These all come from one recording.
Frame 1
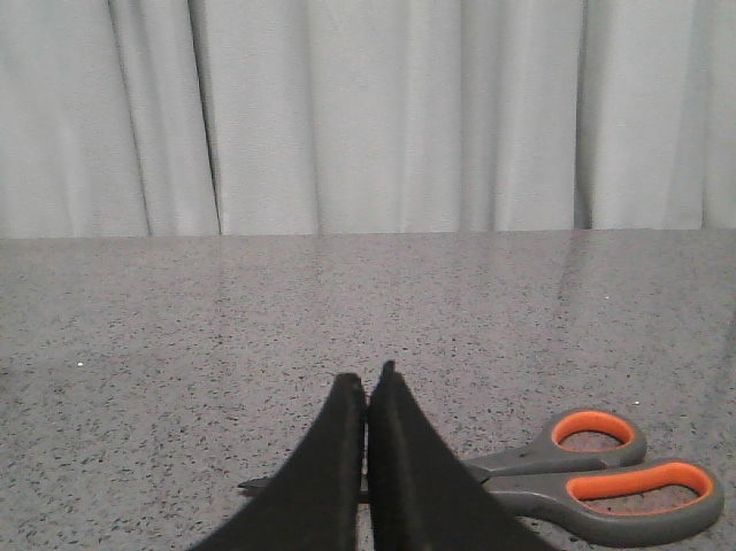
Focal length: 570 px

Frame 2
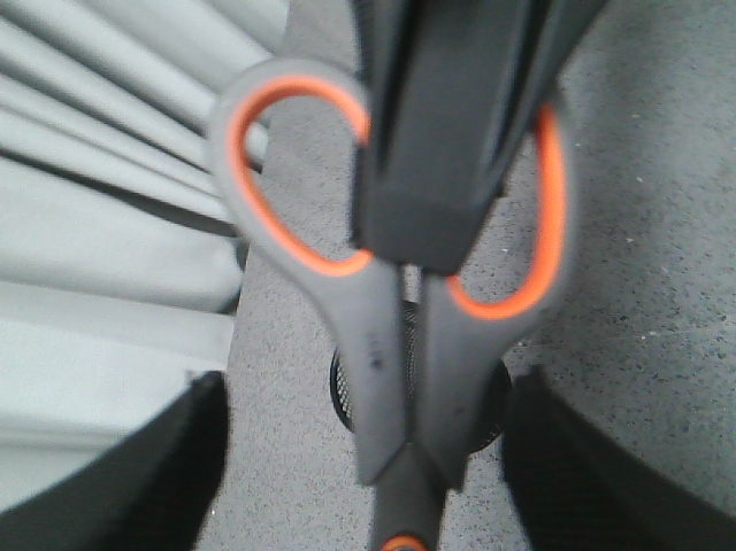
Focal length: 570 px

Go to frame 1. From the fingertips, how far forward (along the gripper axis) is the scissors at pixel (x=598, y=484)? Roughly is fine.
Roughly 0.09 metres ahead of the tips.

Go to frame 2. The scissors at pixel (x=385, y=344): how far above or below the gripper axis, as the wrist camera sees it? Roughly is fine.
0.02 metres up relative to the gripper axis.

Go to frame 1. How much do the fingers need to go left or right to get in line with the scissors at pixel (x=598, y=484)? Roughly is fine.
Probably 0.10 metres to the right.

